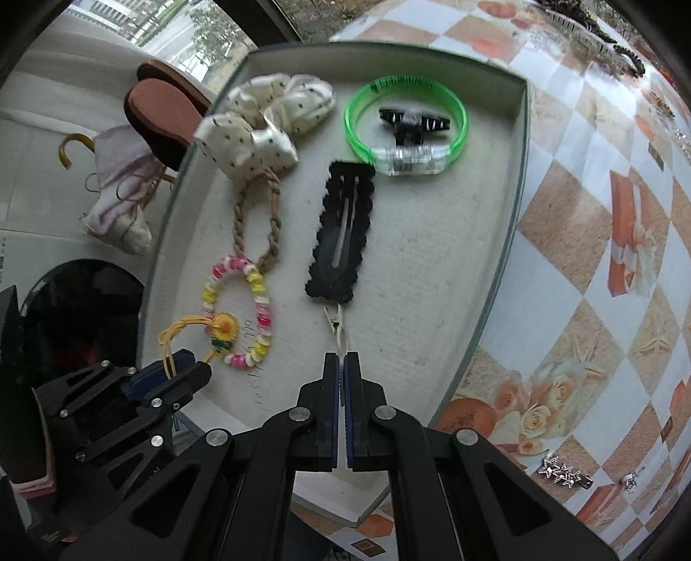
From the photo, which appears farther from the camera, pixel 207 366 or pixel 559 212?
pixel 207 366

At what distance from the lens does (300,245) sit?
0.16 metres

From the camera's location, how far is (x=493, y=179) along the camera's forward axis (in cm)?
12.5

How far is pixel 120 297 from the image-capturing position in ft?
1.70

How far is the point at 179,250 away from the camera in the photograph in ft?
0.60

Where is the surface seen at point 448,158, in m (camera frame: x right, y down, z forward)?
(0.061, -0.075, 0.124)

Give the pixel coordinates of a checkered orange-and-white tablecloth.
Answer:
(582, 258)

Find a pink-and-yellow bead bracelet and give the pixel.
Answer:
(263,311)

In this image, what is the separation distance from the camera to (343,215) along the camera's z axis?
14.4cm

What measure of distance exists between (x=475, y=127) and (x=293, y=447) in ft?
0.62

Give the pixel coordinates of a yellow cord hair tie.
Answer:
[189,327]

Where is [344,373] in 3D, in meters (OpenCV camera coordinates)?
(0.002, 0.033, 0.108)

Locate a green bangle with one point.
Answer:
[406, 125]

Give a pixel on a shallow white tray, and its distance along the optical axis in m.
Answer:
(496, 276), 0.101 m

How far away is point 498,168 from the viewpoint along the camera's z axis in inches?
4.87

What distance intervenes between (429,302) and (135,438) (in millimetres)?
176

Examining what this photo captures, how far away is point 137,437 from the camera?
94mm

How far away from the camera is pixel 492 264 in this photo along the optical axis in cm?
12.6

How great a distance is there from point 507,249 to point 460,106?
9.3 centimetres

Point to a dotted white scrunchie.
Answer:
(263, 116)
